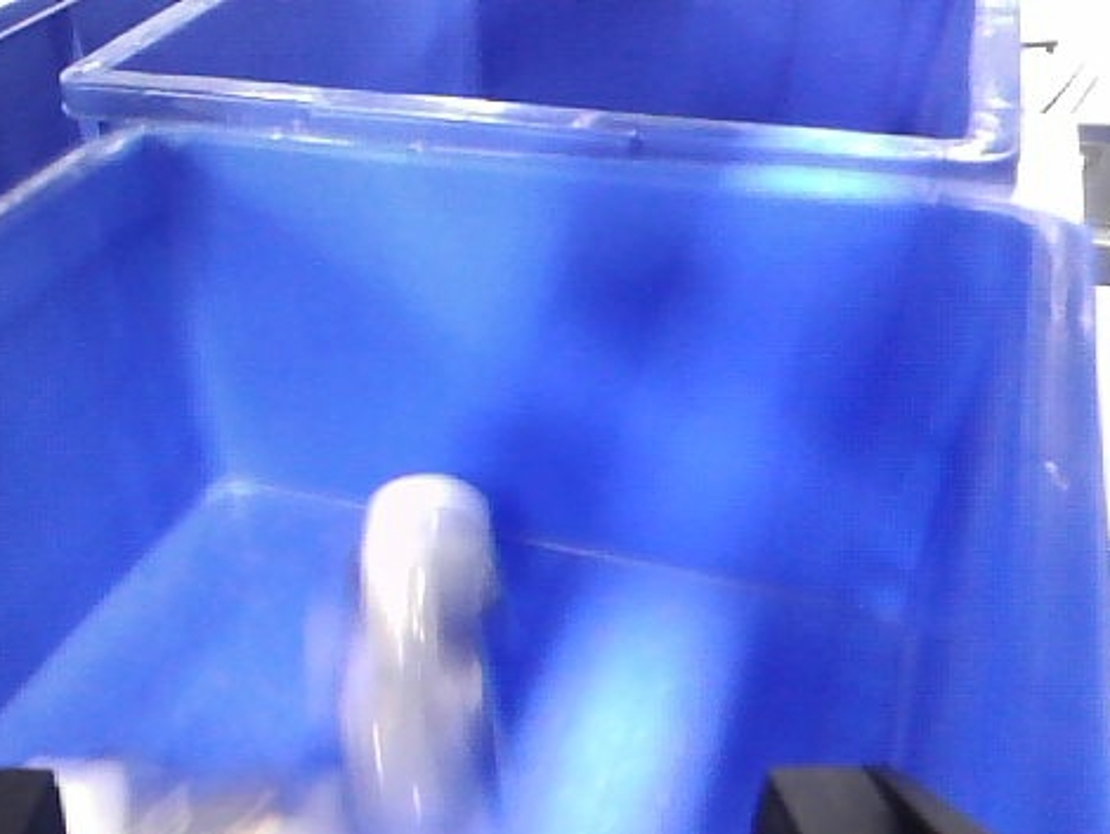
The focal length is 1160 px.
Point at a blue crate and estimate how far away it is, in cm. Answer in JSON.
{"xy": [908, 83], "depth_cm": 72.5}
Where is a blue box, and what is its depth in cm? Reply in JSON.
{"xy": [20, 509], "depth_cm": 38.8}
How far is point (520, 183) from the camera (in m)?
0.383
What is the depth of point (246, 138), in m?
0.412
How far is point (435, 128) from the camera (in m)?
0.375
